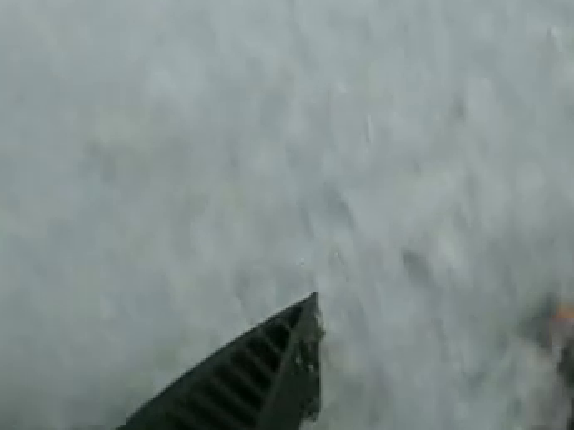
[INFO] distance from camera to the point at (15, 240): 295 millimeters.
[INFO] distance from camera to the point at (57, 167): 311 millimeters.
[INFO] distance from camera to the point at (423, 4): 303 millimeters.
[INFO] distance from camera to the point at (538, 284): 223 millimeters.
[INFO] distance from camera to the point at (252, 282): 253 millimeters.
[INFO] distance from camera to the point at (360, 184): 262 millimeters.
